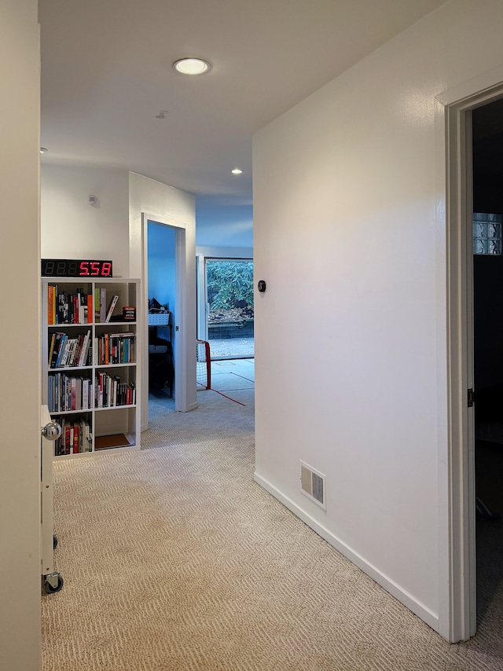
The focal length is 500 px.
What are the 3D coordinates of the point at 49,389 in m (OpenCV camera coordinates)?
(-1.66, 0.44, 4.15)

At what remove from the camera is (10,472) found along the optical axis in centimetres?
124

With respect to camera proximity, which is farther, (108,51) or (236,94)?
(236,94)

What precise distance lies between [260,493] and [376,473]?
1291 millimetres

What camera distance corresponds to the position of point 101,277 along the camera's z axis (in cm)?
443

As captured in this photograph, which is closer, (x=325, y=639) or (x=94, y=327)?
(x=325, y=639)

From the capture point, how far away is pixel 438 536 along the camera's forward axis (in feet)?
6.61

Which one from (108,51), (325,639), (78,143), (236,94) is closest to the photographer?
(325,639)

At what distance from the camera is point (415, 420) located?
2148mm

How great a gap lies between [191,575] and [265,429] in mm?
1289

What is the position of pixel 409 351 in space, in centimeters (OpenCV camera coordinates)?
(68, 7, 216)

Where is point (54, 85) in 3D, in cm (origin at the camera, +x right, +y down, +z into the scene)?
(-108, -137, 277)

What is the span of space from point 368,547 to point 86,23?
268 centimetres

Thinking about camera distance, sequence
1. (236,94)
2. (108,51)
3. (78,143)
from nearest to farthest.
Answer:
(108,51)
(236,94)
(78,143)

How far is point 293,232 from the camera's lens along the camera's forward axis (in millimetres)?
3098

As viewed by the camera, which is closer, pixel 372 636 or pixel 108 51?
pixel 372 636

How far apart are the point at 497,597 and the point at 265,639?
1.07 metres

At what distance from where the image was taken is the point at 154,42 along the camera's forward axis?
2.27m

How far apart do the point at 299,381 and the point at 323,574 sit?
3.56 ft

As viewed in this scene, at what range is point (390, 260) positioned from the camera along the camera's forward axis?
226 centimetres

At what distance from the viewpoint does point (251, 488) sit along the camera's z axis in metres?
3.56

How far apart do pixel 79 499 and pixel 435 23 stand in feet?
10.7

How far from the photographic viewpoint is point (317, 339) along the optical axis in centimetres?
288
